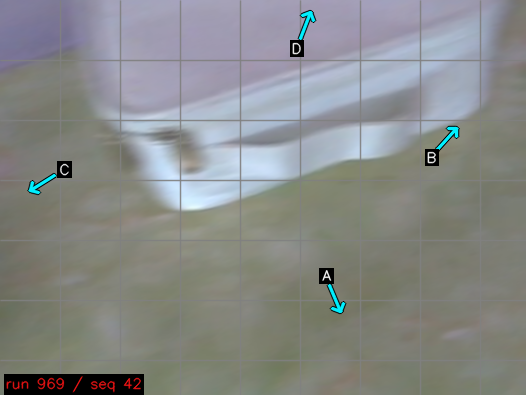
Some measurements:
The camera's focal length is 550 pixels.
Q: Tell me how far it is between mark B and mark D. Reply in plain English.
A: Close to 13.0 cm.
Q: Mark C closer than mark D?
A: No.
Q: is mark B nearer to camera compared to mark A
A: No.
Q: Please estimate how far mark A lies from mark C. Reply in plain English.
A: Somewhere around 24.9 cm.
